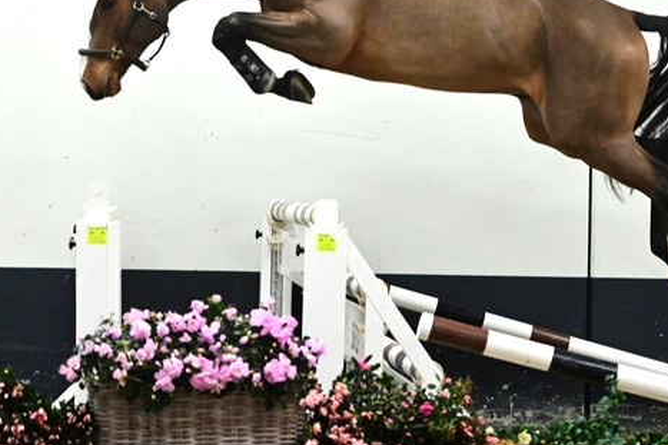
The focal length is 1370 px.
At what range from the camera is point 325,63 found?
4.60 meters

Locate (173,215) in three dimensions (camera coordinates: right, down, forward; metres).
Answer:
(-0.55, -0.02, 4.74)

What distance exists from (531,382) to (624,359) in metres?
0.49

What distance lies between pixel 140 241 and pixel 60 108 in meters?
0.53

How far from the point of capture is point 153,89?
470 centimetres

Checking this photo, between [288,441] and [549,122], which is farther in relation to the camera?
[549,122]

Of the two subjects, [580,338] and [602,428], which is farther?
[580,338]

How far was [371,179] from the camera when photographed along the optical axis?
4764 millimetres

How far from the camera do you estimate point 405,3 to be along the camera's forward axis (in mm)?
4582

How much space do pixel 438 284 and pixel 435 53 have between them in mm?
801

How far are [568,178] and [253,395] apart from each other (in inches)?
73.7

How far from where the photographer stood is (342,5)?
452 cm

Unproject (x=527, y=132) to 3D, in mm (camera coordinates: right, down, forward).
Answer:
(679, -317, 4807)

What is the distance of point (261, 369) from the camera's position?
3.33 meters

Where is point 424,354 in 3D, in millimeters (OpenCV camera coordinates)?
(251, 366, 3817)

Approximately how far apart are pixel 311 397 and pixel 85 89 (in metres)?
1.68

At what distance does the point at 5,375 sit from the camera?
3604 mm

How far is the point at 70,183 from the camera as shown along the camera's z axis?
4.72m

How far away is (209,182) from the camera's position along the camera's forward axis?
15.6 feet

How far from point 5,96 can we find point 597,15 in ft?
6.76

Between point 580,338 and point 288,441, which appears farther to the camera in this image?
point 580,338
